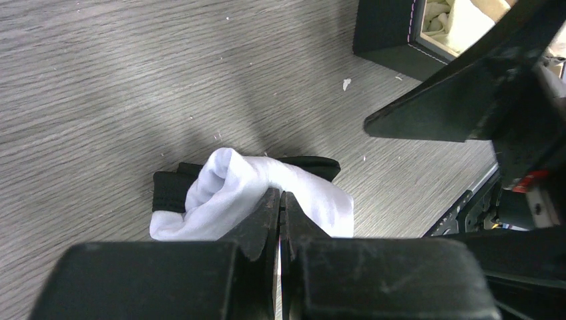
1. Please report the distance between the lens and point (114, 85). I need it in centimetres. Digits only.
12.7
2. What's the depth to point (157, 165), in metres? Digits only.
0.142
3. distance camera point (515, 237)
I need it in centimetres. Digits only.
9.2
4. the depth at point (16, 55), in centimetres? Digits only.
10.7
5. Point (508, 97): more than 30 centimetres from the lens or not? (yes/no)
no
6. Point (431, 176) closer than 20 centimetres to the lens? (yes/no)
no
